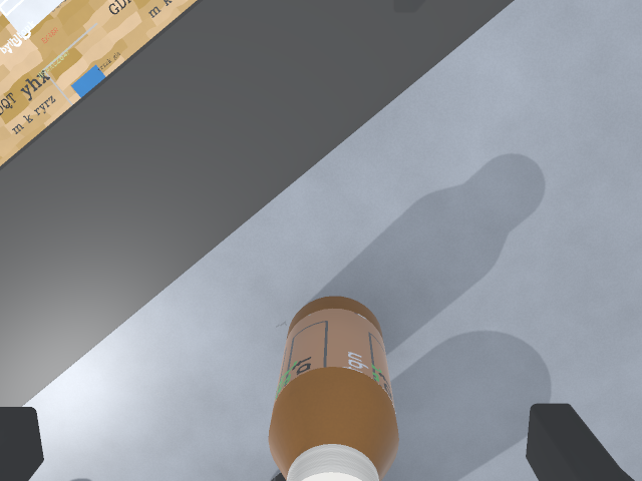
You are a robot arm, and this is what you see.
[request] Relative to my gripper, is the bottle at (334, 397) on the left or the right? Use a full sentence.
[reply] With respect to the fingers, the bottle at (334, 397) is located on the right.
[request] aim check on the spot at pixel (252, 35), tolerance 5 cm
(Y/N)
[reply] N
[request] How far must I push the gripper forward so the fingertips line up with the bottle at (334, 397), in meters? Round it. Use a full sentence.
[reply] The fingertips would draw even with the bottle at (334, 397) after a forward move of 0.06 m.
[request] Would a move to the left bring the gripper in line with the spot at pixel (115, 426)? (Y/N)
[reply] Y
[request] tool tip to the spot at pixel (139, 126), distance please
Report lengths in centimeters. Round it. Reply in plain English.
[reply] Straight-line range from the fingertips to the spot at pixel (139, 126): 17 cm.
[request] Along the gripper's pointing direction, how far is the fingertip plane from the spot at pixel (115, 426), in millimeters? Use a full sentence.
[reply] The remaining forward travel before the fingers are even with the spot at pixel (115, 426) is 153 mm.
